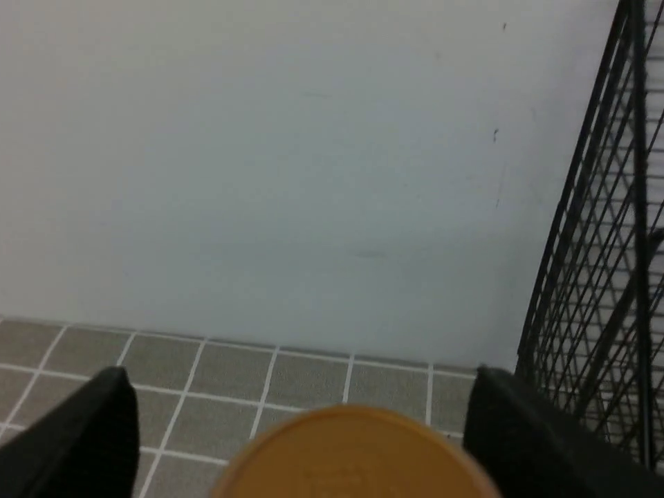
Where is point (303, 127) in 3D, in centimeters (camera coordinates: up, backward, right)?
(5.9, -30.5, -1.4)

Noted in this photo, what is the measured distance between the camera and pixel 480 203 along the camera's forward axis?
0.318 metres

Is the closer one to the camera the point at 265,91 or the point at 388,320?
the point at 265,91

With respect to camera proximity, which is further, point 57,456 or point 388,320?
point 388,320

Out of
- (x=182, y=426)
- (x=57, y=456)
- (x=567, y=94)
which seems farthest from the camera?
(x=182, y=426)

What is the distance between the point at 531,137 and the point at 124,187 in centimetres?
21.3

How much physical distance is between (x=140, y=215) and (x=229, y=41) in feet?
0.400

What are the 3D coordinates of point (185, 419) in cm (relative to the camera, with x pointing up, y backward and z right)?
(-10.0, -36.2, -8.6)

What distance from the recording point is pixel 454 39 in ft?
0.876

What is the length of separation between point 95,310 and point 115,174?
0.118 meters

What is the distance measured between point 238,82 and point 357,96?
5.7 cm

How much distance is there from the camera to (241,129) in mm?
310

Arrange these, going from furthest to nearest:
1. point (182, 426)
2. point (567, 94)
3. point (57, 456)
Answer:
point (182, 426) → point (567, 94) → point (57, 456)

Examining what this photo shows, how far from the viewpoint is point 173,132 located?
0.317 metres

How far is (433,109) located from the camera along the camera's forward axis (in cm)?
28.9

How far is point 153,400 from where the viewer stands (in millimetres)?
372

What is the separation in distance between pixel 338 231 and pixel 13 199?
193 mm

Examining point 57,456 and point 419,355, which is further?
point 419,355

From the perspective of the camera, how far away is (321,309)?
385 mm

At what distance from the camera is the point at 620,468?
8.2 cm

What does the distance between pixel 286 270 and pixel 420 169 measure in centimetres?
10.5

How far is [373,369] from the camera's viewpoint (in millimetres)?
399

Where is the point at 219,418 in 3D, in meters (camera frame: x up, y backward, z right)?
(-0.100, -0.363, -0.066)
